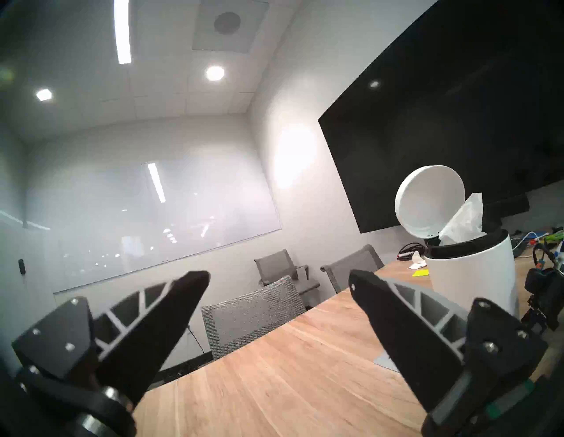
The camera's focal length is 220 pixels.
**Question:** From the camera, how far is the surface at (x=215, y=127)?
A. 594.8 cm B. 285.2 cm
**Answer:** B. 285.2 cm

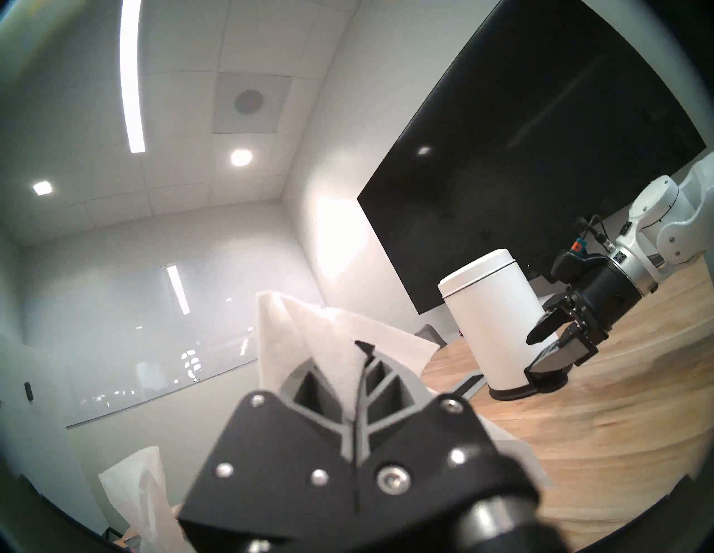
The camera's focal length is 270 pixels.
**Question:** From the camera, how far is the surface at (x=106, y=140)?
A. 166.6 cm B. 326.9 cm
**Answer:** A. 166.6 cm

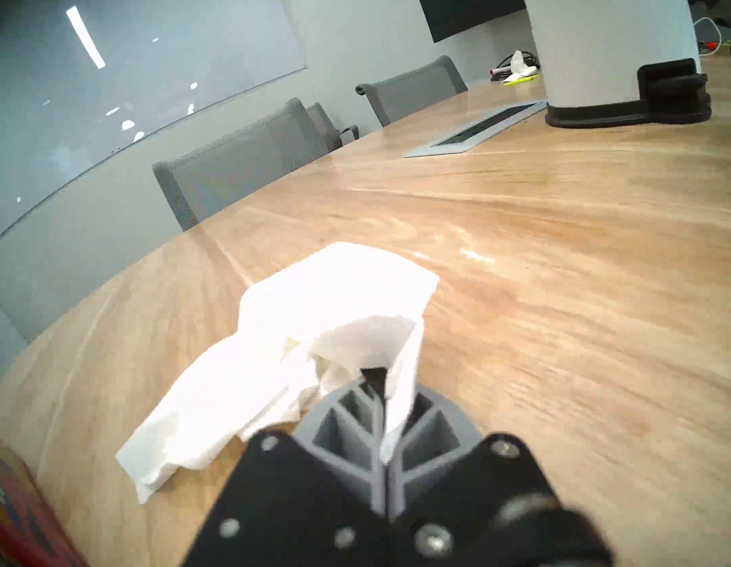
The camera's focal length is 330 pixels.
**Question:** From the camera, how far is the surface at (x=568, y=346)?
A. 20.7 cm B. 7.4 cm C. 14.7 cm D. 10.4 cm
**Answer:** D. 10.4 cm

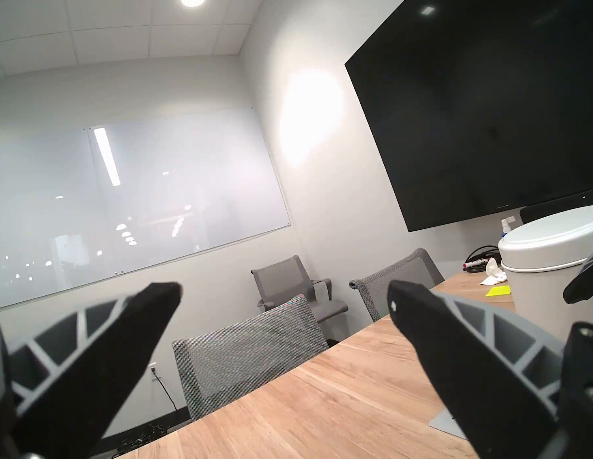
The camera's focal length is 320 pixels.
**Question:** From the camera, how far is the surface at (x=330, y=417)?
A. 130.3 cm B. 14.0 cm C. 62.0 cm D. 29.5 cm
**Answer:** C. 62.0 cm

